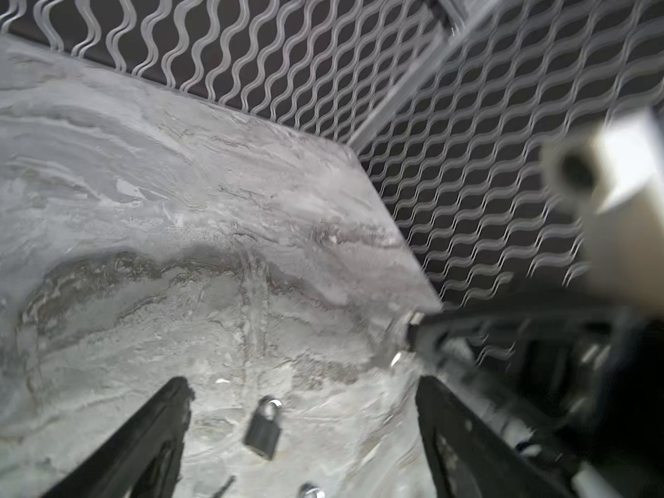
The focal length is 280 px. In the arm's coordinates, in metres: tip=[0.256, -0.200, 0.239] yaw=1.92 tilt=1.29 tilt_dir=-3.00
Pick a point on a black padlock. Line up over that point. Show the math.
Black padlock: pixel (261, 440)
Spot straight below the gripper: (142, 469)
Offset right in the picture ~ 0.103 m
Offset up in the picture ~ 0.025 m
Picture right, in the arm's axes = (cos(yaw), sin(yaw)) = (cos(1.92), sin(1.92)) = (-0.342, 0.940)
Picture up, in the arm's axes = (-sin(yaw), cos(yaw)) = (-0.940, -0.342)
Move = offset right * picture right + offset up * picture up = 0.103 * (-0.342, 0.940) + 0.025 * (-0.940, -0.342) = (-0.059, 0.088) m
Target = tip + move = (0.256, -0.200) + (-0.059, 0.088) = (0.197, -0.112) m
Length of the move = sqrt((-0.059)**2 + 0.088**2) = 0.106 m
Already lined up (within 0.02 m)? 0.106 >= 0.02, so no
